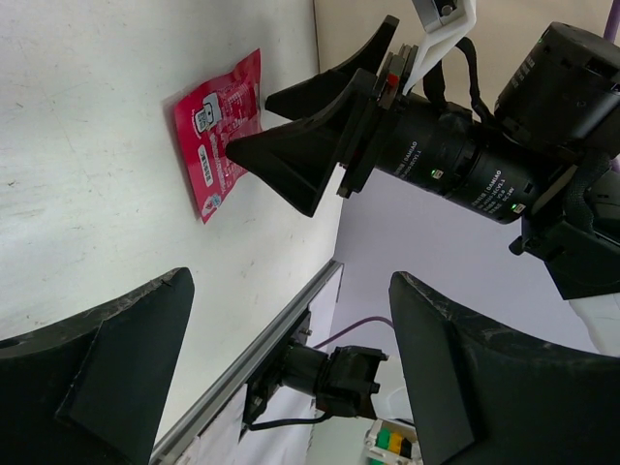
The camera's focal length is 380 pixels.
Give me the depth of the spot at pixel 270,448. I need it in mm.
The depth is 634 mm.

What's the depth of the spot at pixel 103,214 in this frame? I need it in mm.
Roughly 195 mm.

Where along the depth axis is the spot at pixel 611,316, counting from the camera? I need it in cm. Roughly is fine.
I'd say 26 cm.

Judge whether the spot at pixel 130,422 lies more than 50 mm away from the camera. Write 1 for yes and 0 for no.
1

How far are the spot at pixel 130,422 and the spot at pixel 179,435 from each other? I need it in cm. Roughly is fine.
Straight line: 27 cm.

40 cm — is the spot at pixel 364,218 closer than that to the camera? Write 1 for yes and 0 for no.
0

